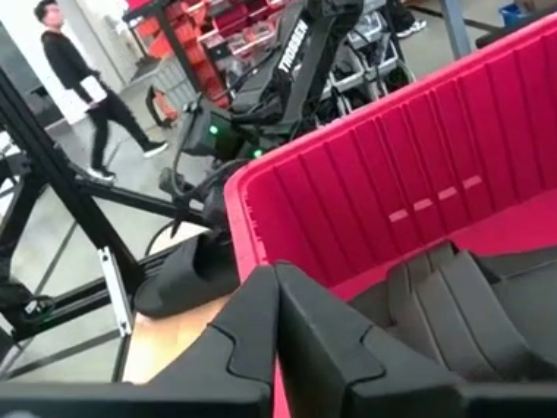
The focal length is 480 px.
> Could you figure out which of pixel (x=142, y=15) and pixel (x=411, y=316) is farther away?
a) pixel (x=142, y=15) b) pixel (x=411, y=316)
a
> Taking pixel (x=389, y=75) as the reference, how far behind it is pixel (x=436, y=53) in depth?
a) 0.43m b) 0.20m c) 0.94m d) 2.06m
c
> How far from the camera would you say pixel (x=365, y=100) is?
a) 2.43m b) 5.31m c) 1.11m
a
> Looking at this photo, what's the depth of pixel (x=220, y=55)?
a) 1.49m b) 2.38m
b
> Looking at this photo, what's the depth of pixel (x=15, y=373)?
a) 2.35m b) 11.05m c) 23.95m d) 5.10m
a
